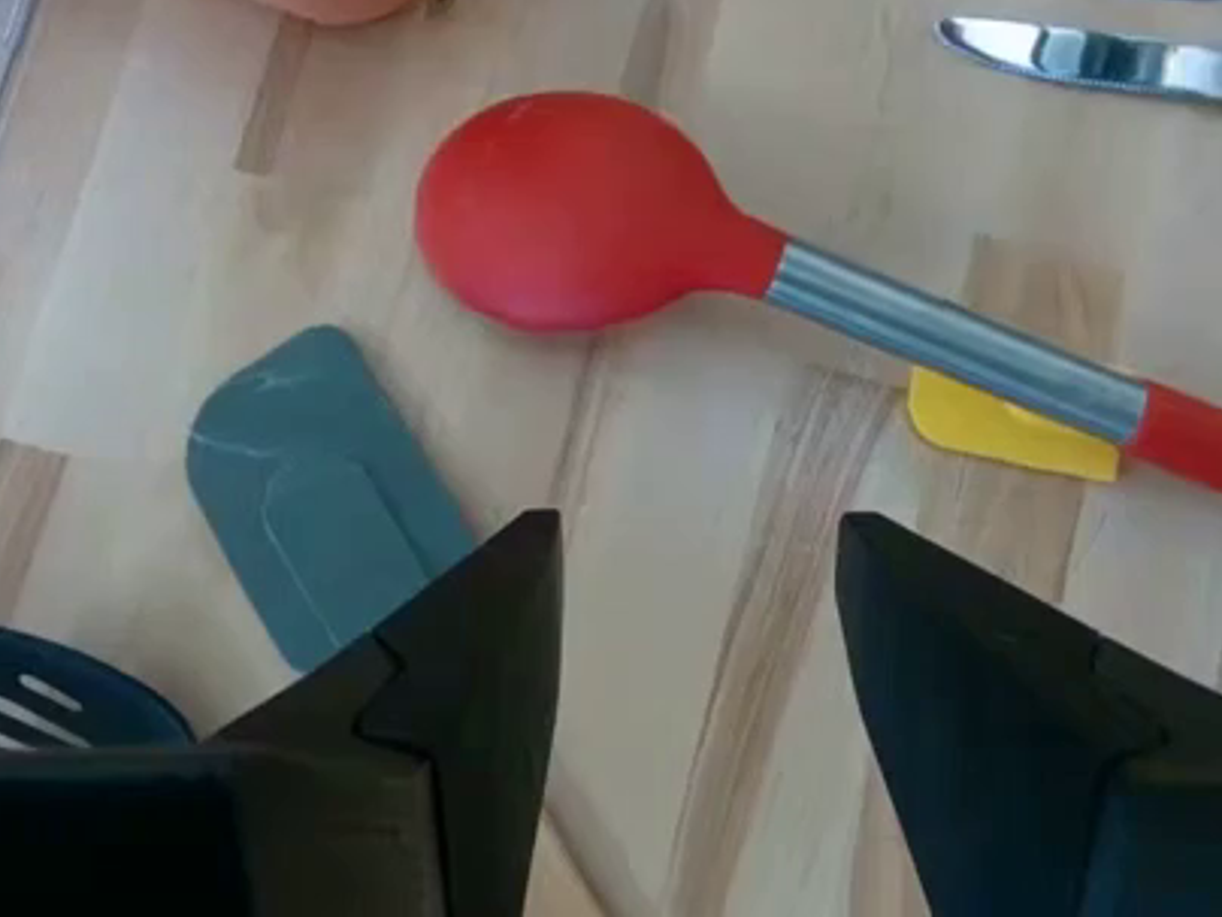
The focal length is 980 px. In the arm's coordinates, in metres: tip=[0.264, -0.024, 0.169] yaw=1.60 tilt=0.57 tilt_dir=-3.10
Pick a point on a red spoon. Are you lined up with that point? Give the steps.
Red spoon: pixel (582, 225)
Where the gripper would land: (658, 582)
Gap right in the picture ≈ -0.019 m
Gap up in the picture ≈ 0.089 m
Picture right, in the arm's axes = (cos(yaw), sin(yaw)) = (cos(1.60), sin(1.60)) = (-0.029, 1.000)
Picture up, in the arm's axes = (-sin(yaw), cos(yaw)) = (-1.000, -0.029)
Move = gap right × picture right + gap up × picture up = -0.019 × (-0.029, 1.000) + 0.089 × (-1.000, -0.029) = (-0.088, -0.022) m
New position = tip + move = (0.264, -0.024) + (-0.088, -0.022) = (0.176, -0.046) m
Length of the move = √((-0.088)² + (-0.022)²) = 0.091 m
Lined up (within 0.02 m)? 0.091 ≥ 0.02, so no
